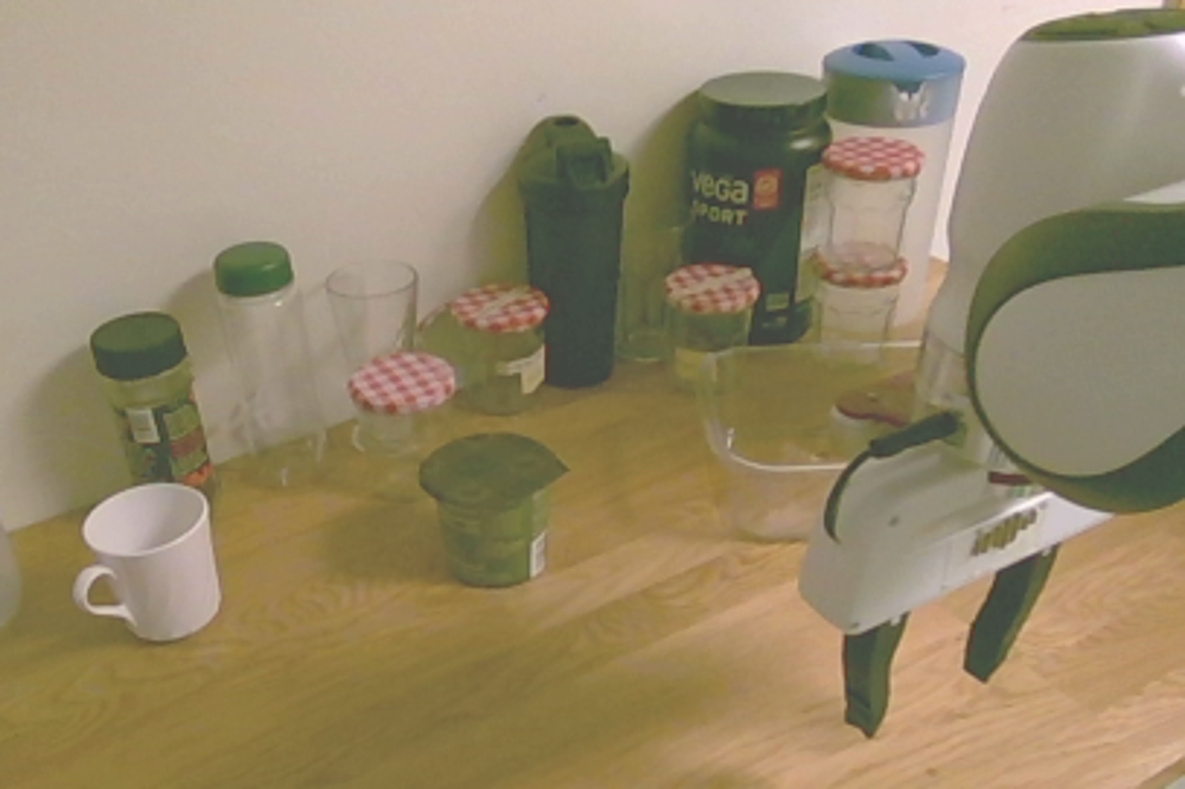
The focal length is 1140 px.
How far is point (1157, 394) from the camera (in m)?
0.339
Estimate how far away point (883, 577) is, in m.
0.516
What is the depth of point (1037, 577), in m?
0.602
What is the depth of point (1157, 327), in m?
0.334
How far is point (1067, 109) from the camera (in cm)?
41.9
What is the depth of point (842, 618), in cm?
52.2
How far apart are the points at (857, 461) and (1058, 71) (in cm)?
16.3
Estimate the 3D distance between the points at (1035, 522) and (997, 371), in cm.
20.8
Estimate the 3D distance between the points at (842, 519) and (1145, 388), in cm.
17.1
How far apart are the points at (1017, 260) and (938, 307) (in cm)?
12.8
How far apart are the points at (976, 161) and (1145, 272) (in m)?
0.143
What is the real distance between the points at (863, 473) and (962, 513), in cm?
6.7
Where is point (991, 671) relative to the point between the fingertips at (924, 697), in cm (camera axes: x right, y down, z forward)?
3.9, -1.4, 0.5
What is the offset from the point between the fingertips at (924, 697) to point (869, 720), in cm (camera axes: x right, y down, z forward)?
-4.0, 0.9, -2.7
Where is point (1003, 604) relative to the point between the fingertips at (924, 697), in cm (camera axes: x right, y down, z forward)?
3.6, -5.3, -1.6
